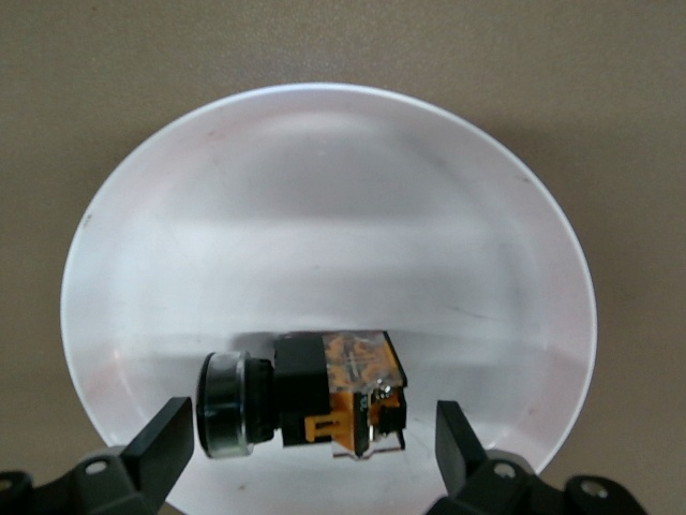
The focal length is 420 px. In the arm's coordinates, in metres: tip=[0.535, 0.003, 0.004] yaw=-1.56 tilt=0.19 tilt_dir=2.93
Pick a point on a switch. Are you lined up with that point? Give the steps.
Switch: at (323, 392)
Spot straight below the gripper: (320, 396)
Error right in the image ≈ 0.004 m
Error up in the image ≈ 0.025 m
Image right, in the arm's axes = (cos(yaw), sin(yaw)) = (cos(-1.56), sin(-1.56)) = (0.011, -1.000)
Image up, in the arm's axes = (-sin(yaw), cos(yaw)) = (1.000, 0.011)
Move = error right × image right + error up × image up = 0.004 × (0.011, -1.000) + 0.025 × (1.000, 0.011) = (0.025, -0.004) m
New position = tip + move = (0.535, 0.003) + (0.025, -0.004) = (0.560, -0.001) m
Distance to move = √(0.025² + (-0.004)²) = 0.025 m
Lined up (within 0.02 m)? 0.025 ≥ 0.02, so no
